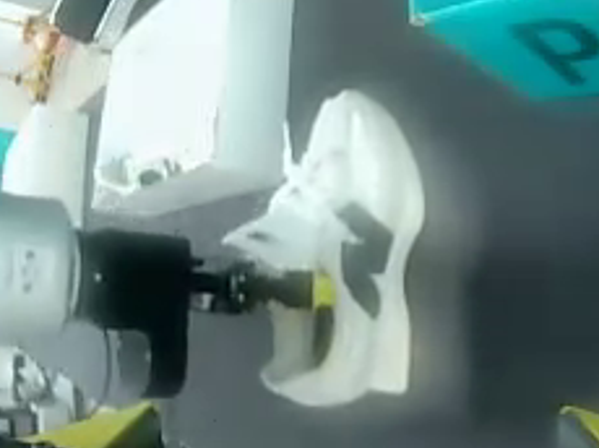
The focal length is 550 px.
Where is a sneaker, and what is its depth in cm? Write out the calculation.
Pixel: (345, 217)
Endpoints: (308, 404), (336, 96)
Apparent size = √((336 - 308)² + (404 - 96)²) = 309 px
Physical size ≈ 27.6 cm
Distance = focal length × physical size / apparent size = 550 × 27.6 / 309 = 49.1 cm
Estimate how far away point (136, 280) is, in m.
0.329
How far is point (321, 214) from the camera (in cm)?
45.1
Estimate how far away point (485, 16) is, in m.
0.295
